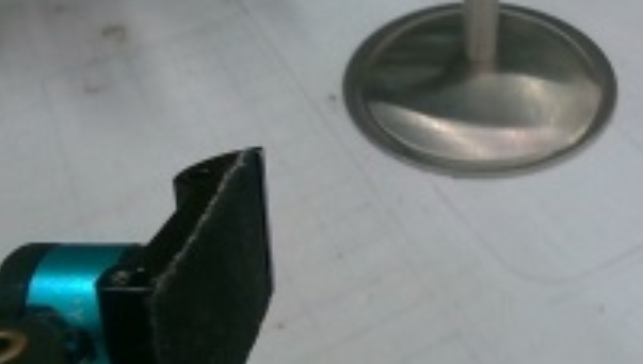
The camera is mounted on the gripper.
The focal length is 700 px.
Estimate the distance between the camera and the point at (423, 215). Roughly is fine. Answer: 311 mm
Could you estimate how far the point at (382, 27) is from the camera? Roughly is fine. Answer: 415 mm
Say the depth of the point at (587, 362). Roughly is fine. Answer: 251 mm
